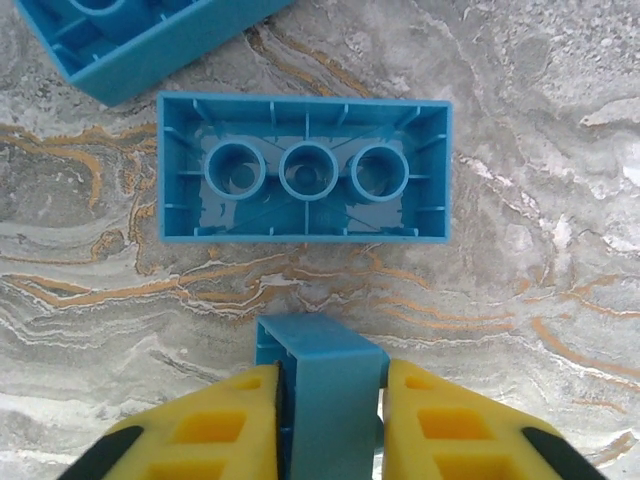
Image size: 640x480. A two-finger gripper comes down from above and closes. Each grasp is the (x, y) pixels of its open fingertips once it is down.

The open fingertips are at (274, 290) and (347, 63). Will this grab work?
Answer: Yes

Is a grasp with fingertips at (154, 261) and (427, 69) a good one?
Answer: Yes

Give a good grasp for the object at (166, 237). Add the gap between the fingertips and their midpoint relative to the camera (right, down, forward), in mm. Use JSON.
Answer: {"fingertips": [[304, 280], [305, 73]], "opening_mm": 54, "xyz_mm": [-5, -16, 102]}

